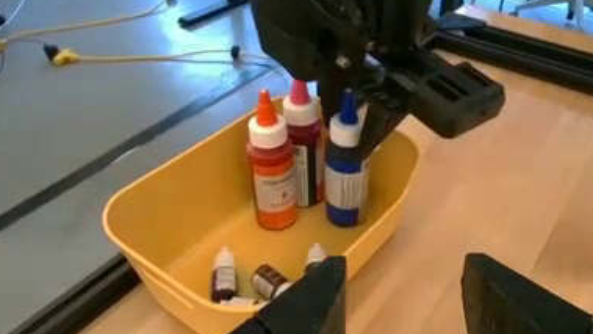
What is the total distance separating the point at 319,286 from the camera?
3.37 inches

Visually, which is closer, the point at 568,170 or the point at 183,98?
the point at 568,170

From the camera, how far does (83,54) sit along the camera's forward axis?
8.868 ft

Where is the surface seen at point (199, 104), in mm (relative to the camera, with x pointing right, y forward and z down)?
(-410, 2279, -268)

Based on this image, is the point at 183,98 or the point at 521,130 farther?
the point at 183,98

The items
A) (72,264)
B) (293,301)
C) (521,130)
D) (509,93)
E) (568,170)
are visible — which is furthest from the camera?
(72,264)

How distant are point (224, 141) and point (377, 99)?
0.480 ft

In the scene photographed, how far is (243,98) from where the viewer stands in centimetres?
231.1

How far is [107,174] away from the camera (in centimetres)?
192.1

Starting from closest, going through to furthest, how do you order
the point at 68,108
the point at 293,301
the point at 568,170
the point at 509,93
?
1. the point at 293,301
2. the point at 568,170
3. the point at 509,93
4. the point at 68,108

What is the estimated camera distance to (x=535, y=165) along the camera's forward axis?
47.3 centimetres

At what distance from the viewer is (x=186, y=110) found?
2248 millimetres

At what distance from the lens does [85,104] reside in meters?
2.323

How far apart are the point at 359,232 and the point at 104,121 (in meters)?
1.994

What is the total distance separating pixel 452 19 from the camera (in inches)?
27.69

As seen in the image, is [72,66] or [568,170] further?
[72,66]

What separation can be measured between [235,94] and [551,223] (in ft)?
6.586

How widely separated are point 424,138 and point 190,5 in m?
2.918

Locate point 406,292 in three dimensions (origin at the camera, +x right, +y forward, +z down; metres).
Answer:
(0.082, 0.366, 0.093)

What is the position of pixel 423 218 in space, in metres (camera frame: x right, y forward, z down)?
(0.110, 0.425, 0.044)

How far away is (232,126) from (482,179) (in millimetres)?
235

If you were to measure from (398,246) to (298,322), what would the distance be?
344 millimetres

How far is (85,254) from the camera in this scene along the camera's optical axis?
1613 millimetres
